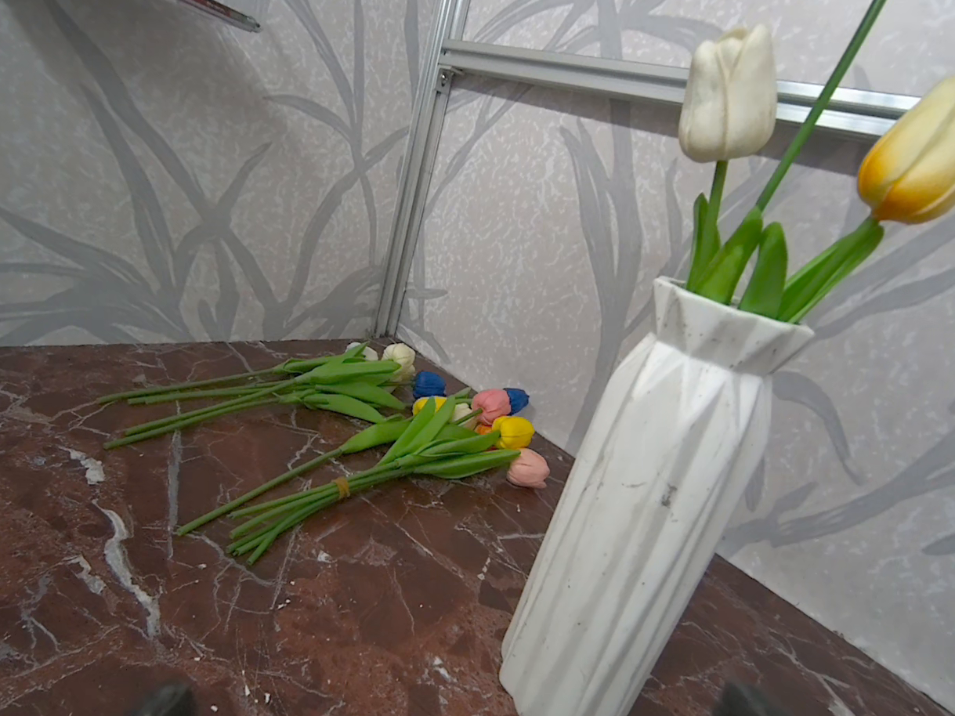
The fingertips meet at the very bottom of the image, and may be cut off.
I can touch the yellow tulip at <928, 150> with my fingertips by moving 18 centimeters right, 8 centimeters up and 15 centimeters forward.
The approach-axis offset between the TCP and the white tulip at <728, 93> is 17 centimeters.
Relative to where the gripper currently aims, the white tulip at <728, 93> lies 11 centimeters right and 10 centimeters up.
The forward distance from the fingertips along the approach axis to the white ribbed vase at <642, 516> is 14 centimeters.
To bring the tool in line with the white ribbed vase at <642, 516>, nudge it right.
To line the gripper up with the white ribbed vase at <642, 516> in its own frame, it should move 9 centimeters right and 7 centimeters down.
